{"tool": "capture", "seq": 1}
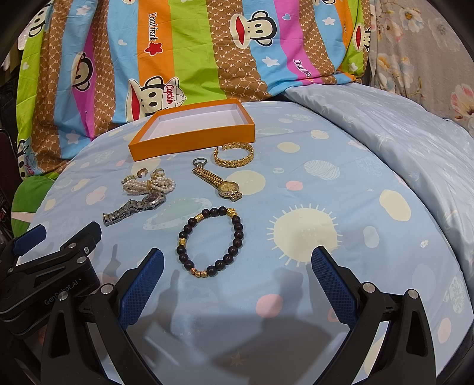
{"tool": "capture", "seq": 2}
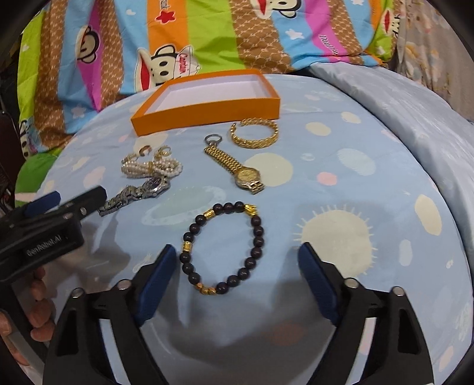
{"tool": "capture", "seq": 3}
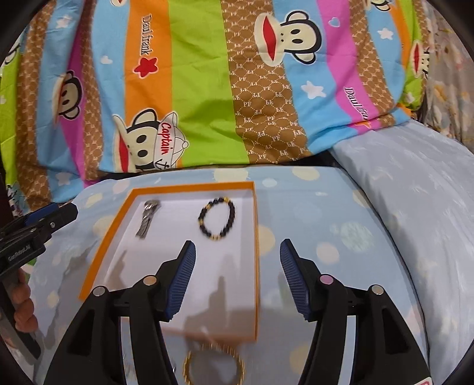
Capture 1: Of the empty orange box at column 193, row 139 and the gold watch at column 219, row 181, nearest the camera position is the gold watch.
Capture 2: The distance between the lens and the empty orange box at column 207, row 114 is twenty-two centimetres.
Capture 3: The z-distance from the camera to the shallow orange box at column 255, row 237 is twenty-one centimetres.
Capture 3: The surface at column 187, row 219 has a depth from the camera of twenty-six centimetres.
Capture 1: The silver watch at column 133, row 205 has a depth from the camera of eighteen centimetres.
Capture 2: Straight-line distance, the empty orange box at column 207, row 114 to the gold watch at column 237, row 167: ten centimetres.
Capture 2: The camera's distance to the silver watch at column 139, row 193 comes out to sixteen centimetres.
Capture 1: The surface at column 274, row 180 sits twenty-one centimetres from the camera.
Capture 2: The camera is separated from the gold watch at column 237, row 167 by seventeen centimetres.
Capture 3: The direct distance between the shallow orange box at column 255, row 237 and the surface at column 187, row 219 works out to eleven centimetres.
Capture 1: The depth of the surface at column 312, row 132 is thirty-one centimetres.
